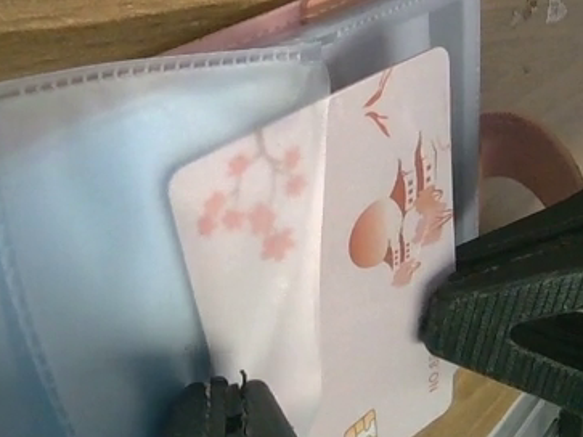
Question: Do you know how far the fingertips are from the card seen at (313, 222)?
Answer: approx 33 mm

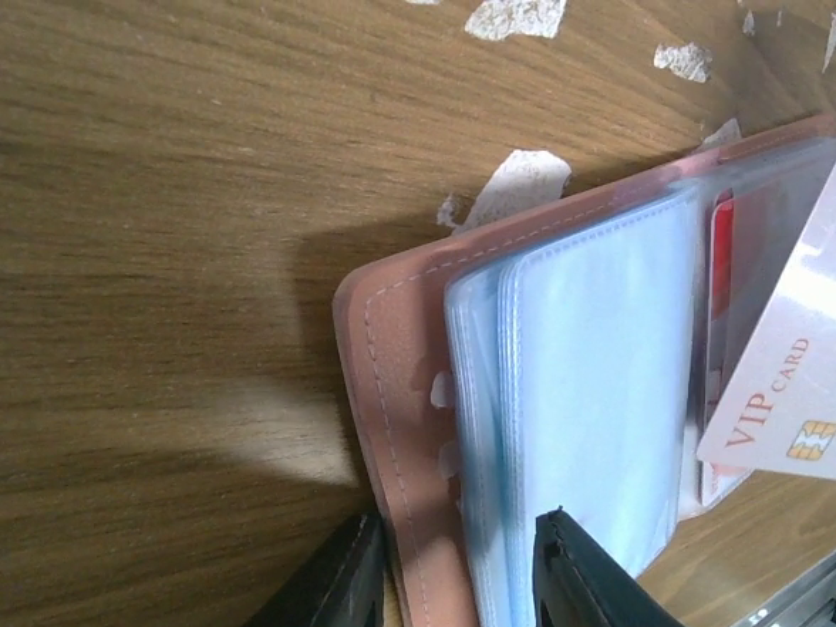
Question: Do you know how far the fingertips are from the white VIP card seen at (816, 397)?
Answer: approx 93 mm

